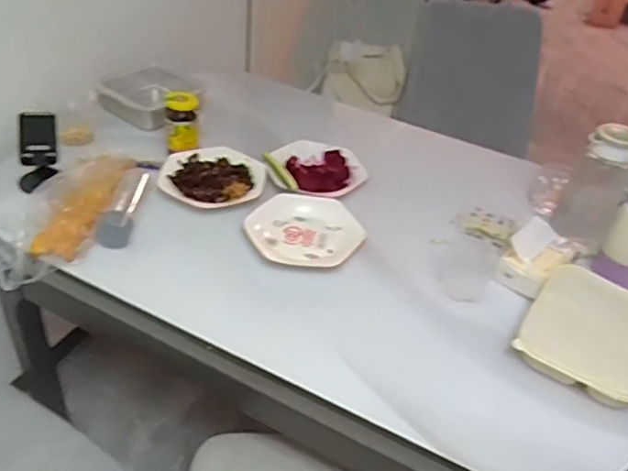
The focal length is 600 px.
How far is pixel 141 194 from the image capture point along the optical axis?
1.065 m

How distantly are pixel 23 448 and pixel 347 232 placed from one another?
678 mm

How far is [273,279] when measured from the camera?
0.960 metres

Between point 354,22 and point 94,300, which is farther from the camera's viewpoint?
point 354,22

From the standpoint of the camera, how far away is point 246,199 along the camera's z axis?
1.103m

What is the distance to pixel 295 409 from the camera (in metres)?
0.899

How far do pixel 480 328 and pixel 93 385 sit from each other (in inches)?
40.90

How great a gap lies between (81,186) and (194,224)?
20.7 cm

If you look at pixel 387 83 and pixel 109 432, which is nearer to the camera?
pixel 109 432

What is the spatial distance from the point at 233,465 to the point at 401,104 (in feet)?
3.948

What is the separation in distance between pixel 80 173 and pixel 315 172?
0.426m

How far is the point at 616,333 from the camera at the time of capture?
36.19 inches

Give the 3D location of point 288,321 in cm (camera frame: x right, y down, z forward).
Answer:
(-4.0, 13.2, 92.1)

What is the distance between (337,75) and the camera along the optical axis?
181.5cm

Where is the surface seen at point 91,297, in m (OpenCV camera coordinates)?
(-0.359, 0.100, 0.967)

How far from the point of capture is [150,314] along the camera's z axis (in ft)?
2.982

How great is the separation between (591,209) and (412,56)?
0.802m

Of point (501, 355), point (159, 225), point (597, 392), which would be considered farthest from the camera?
point (159, 225)

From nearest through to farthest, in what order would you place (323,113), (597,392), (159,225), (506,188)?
1. (597,392)
2. (159,225)
3. (506,188)
4. (323,113)

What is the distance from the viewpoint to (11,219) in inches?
39.90

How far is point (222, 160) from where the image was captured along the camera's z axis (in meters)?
1.187

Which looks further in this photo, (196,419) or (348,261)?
(196,419)

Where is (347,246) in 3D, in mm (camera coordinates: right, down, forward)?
(58, 20, 1022)
